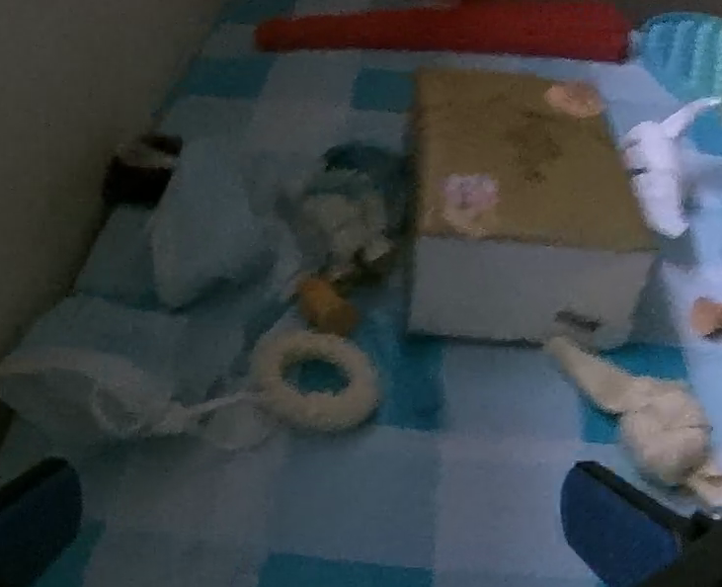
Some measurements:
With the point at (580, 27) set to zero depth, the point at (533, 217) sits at -23.3 cm.
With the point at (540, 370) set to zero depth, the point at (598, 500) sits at -16.9 cm.
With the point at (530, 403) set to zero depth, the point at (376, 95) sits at 16.2 cm.
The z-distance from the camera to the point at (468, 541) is 23.4 cm.
